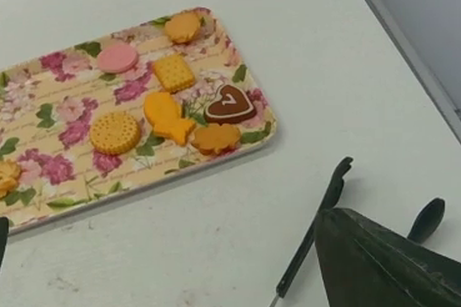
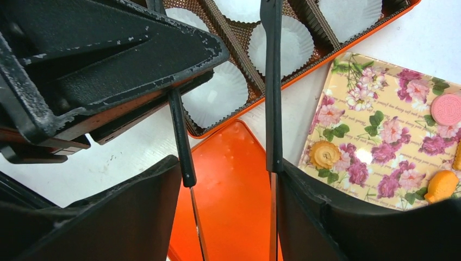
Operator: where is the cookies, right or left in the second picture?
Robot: right
